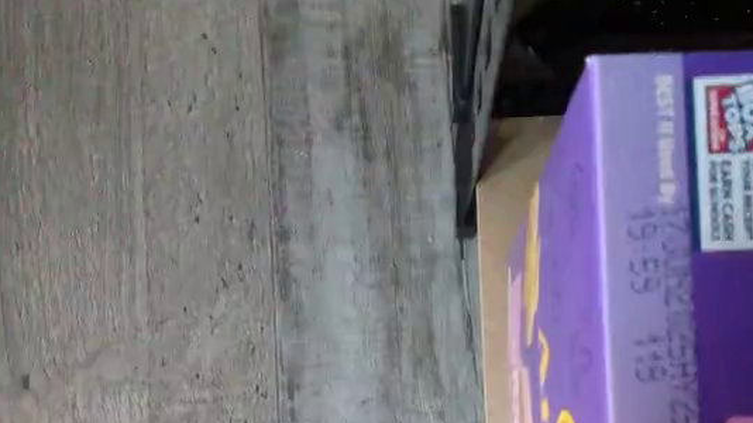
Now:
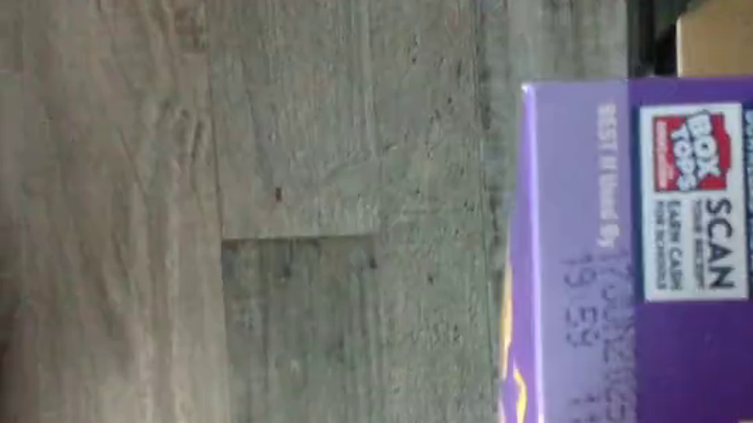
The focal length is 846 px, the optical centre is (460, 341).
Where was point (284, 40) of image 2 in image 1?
[40, 198]
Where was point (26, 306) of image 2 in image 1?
out of view
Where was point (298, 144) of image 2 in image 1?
[51, 321]
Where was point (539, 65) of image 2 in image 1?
[349, 225]
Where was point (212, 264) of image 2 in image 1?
out of view
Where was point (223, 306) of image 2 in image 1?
out of view
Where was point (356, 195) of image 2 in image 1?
[120, 381]
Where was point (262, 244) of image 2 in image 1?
out of view
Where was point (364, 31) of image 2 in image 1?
[137, 187]
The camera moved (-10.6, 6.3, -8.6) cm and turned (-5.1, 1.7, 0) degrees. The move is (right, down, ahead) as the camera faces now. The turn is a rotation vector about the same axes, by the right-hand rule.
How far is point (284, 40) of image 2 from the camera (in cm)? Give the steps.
Same point in image 1: (40, 198)
Lens distortion: small
Corrected for the turn = (40, 198) rotated by (5.1, -1.7, 0) degrees = (0, 116)
Shift in x = 0 - 284 = -284 px
Pixels from centre = 0 - 460 = -460 px
Depth = (focal length * move right - pixels from centre * move ahead) / shift = (846 * (-10.6) - (-460) * (-8.6)) / (-284) = (-8967.6 - 3956) / (-284) = -12923.6 / (-284) = 45.5 cm
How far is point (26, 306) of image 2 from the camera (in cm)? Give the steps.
Same point in image 1: out of view, so can't triangulate
Depth by eye ~ 44.8 cm
